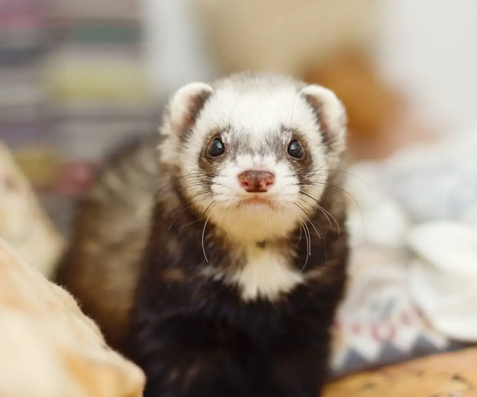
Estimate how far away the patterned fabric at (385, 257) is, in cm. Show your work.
Opposite edges: (415, 154), (395, 361)
Real size ≈ 9.4 cm
Size in pixels = √((415 − 395)² + (361 − 154)²) = 208 px
Focal length ≈ 940 px
Distance = focal length × real size ÷ size in pixels = 940 × 9.4 ÷ 208 = 42.5 cm
